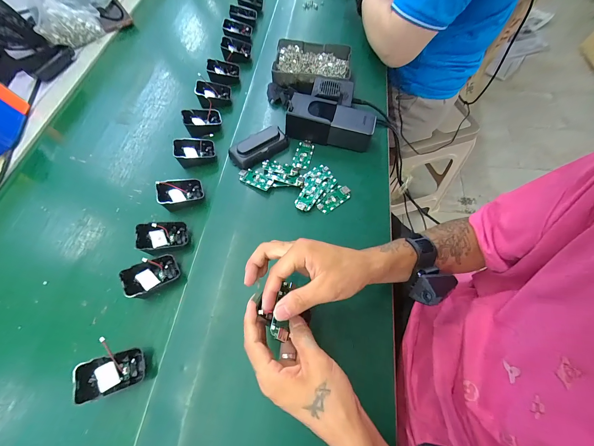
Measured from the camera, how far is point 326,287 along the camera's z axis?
25.7 cm

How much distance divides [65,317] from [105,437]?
16.8 centimetres

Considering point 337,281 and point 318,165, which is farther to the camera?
point 318,165

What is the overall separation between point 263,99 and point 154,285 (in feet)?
1.380

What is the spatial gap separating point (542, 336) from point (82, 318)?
55.5 centimetres

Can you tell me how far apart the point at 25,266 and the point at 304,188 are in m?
0.462

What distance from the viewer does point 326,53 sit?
1.849ft

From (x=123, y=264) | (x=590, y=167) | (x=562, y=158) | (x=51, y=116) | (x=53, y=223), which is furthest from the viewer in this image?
(x=562, y=158)

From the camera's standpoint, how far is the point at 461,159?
907 millimetres

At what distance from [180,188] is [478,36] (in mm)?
702

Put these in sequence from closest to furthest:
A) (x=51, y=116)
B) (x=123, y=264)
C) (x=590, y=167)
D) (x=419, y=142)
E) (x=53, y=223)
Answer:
(x=590, y=167) → (x=123, y=264) → (x=53, y=223) → (x=51, y=116) → (x=419, y=142)

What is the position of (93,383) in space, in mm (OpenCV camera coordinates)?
(-239, 188, 299)

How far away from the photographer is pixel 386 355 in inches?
12.78

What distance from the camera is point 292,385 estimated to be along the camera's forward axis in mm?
228

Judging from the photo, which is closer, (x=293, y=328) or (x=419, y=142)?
(x=293, y=328)

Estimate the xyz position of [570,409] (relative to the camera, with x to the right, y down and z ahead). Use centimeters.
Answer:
(21.6, 14.7, 20.1)

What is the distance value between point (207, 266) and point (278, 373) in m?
0.200

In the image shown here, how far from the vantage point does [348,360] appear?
12.81 inches

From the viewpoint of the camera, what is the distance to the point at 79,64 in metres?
0.620

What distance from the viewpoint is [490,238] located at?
1.095ft

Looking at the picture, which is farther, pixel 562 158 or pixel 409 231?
pixel 562 158

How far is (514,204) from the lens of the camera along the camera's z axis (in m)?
0.313

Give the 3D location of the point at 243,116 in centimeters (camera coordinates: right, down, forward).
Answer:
(-10.6, -21.0, 50.4)
